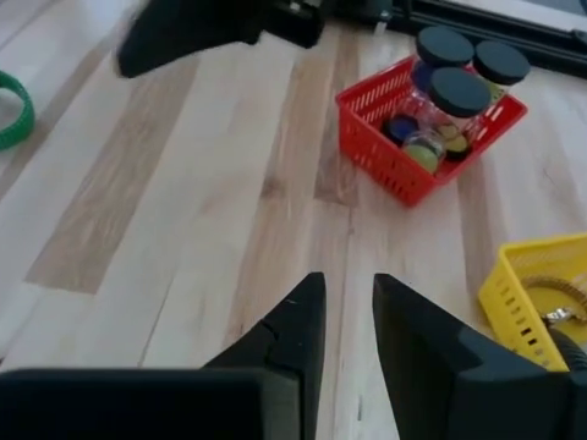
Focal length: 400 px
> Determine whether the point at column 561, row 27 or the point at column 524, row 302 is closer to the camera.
The point at column 524, row 302.
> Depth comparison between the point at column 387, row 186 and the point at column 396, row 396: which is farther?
The point at column 387, row 186.
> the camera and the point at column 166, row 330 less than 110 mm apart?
No.
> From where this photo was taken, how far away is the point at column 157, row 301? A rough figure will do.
267 mm.
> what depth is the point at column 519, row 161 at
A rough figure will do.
398 mm.
